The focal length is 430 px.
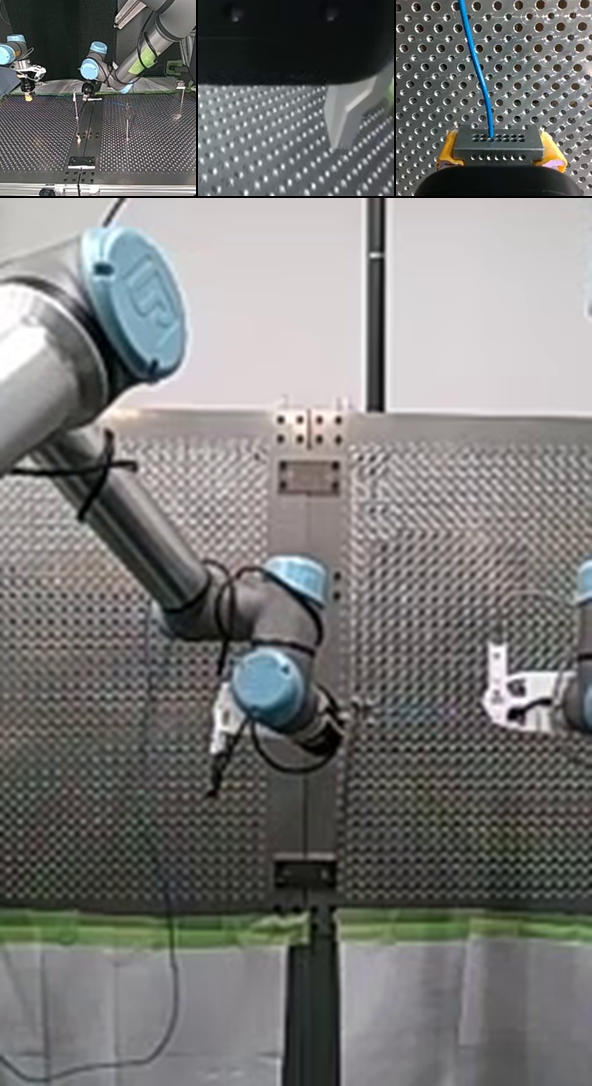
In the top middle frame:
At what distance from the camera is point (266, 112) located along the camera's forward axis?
42.9 centimetres

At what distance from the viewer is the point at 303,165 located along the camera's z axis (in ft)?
1.180

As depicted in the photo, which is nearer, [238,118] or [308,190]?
[308,190]

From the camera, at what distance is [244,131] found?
375 mm

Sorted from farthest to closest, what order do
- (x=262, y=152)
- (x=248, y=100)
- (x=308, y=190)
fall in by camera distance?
1. (x=248, y=100)
2. (x=262, y=152)
3. (x=308, y=190)

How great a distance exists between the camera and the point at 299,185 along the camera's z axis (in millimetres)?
330

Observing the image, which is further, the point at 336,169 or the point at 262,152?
the point at 336,169

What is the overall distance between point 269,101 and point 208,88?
0.067 meters

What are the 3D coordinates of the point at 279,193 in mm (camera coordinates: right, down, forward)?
(-11, 69, 310)

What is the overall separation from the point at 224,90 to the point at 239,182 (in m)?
0.155

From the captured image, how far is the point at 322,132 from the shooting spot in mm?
431

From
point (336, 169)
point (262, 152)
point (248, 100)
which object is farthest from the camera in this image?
point (248, 100)

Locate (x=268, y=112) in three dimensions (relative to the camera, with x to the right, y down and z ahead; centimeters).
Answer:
(-2.7, 1.5, 42.9)

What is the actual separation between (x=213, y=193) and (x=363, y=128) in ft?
0.772

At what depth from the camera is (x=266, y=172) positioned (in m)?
0.330

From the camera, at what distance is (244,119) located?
0.394 metres

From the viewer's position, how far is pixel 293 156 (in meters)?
0.367

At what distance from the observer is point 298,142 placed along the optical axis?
0.393 metres

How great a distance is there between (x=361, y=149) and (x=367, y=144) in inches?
0.74

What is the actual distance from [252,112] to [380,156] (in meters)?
0.128

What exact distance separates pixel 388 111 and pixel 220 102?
0.239 m

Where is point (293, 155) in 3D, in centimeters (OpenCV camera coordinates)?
(-0.2, 4.9, 37.1)

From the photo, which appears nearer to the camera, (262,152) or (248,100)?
(262,152)
